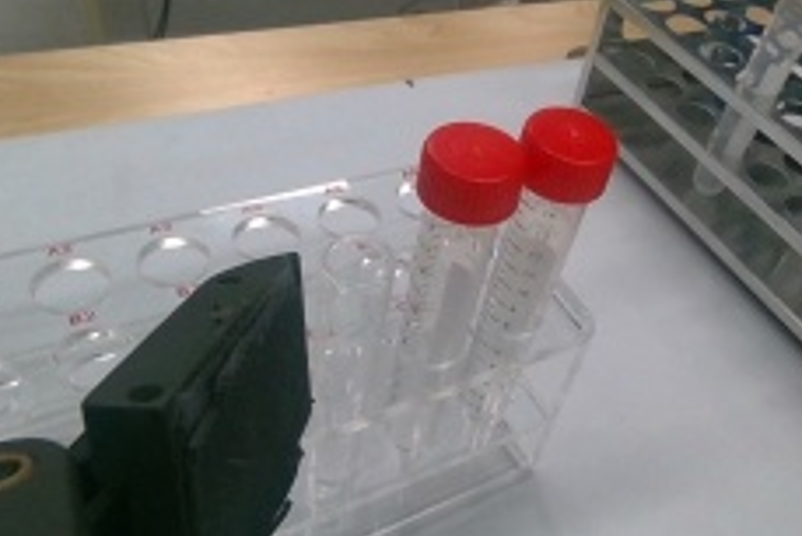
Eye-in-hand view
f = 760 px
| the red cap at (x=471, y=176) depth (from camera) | 5.6 in |
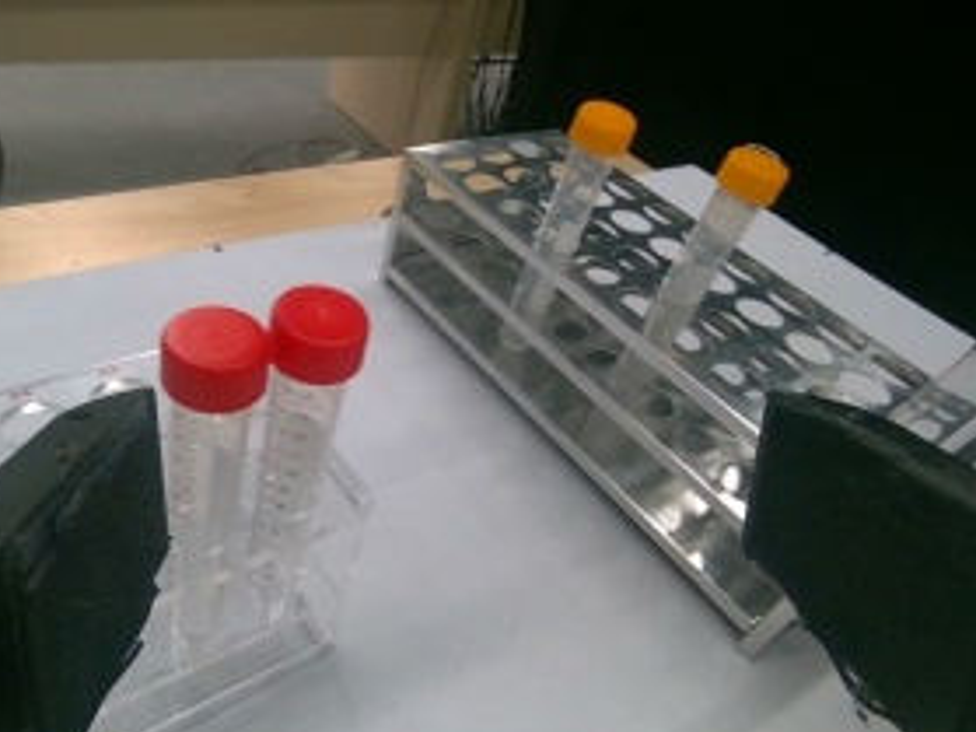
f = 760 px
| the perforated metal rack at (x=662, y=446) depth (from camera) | 10.8 in |
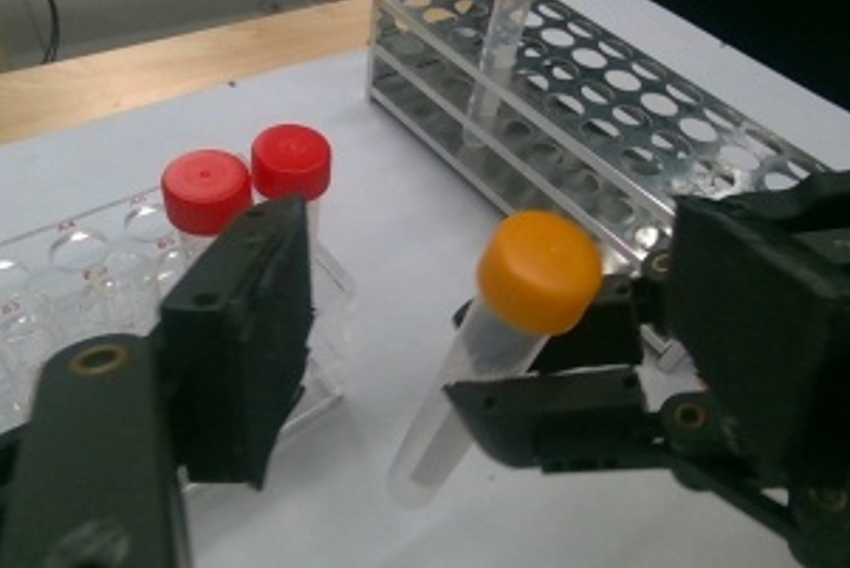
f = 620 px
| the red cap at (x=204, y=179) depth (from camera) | 5.8 in |
